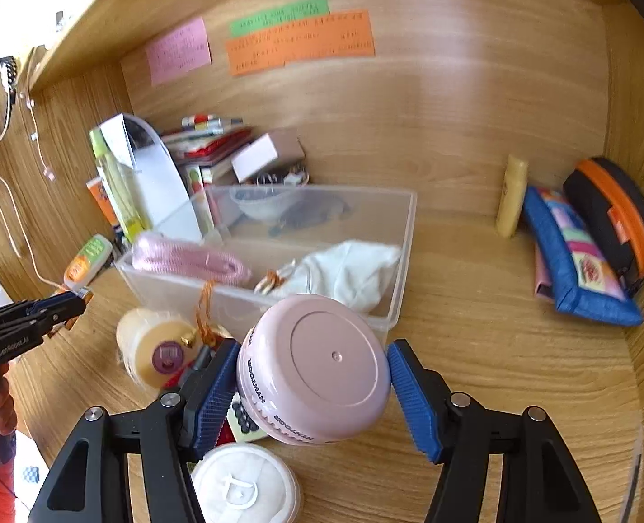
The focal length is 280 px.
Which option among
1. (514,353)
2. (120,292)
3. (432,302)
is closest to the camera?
(514,353)

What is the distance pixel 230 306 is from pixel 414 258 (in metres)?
0.20

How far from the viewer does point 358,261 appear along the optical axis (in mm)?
201

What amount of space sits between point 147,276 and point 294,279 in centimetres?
12.7

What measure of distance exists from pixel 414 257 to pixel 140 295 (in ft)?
0.97

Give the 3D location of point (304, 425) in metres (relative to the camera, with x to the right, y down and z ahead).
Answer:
(-0.005, 0.051, 0.077)

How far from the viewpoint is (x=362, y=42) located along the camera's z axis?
0.845 feet

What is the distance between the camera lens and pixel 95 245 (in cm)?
35.6

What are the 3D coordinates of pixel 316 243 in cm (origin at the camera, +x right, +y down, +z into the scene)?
(-0.7, -2.2, 33.1)

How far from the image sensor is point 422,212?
1.190 ft

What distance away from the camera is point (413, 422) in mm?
76

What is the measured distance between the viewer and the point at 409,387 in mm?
85

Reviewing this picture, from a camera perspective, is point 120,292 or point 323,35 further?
point 120,292

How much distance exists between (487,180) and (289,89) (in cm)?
28.8

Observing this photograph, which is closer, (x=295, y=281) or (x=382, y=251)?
(x=382, y=251)

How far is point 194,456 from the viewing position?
0.179ft

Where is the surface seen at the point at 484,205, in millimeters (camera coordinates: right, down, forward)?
(221, -78, 331)

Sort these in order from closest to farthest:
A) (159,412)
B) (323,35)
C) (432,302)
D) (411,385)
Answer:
(159,412)
(411,385)
(432,302)
(323,35)

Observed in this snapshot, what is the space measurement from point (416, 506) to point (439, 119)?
14.78 inches

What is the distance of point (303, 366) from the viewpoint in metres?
0.09

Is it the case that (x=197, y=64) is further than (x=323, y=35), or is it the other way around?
(x=197, y=64)

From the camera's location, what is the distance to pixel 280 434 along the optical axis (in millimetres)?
83

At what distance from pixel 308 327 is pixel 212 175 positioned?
299 millimetres
